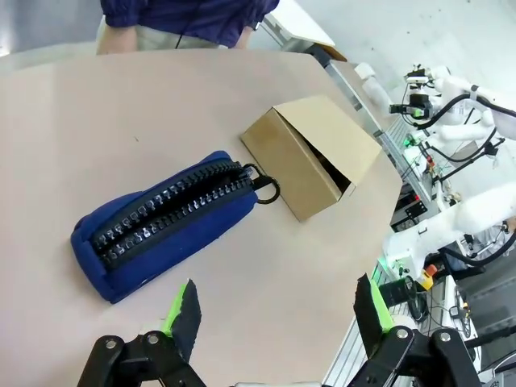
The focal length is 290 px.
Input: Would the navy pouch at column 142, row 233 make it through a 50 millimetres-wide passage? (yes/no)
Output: No
